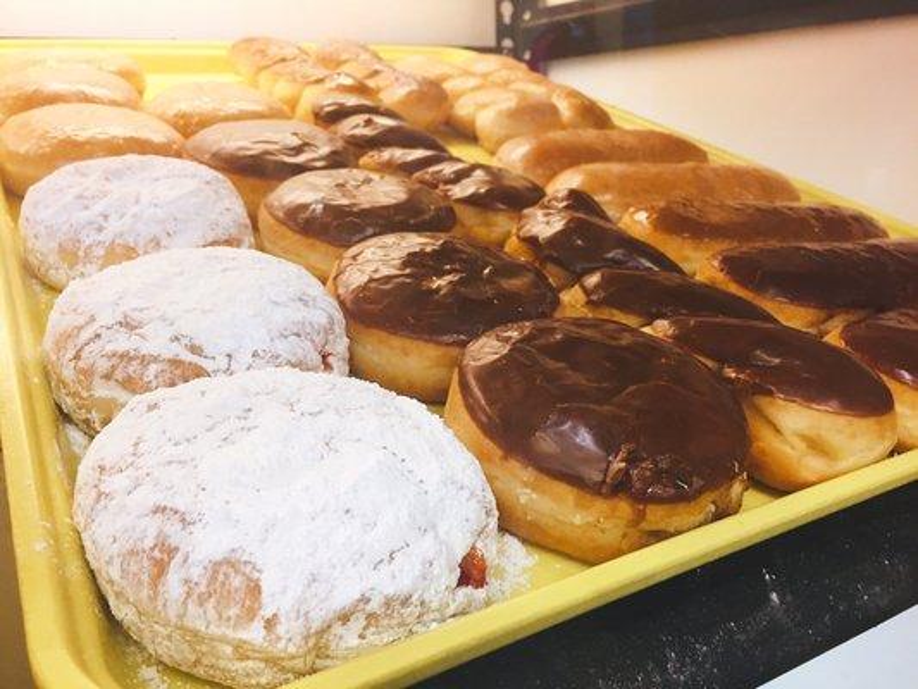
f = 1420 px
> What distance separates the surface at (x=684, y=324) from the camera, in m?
0.471 meters
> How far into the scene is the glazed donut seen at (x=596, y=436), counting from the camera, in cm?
39.9 centimeters
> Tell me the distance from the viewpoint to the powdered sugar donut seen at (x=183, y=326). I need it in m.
0.435 meters
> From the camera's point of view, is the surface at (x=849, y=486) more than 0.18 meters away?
Yep
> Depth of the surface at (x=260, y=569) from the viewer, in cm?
34.6 centimeters
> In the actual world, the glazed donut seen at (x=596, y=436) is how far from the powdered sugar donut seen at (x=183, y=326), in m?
0.132 meters
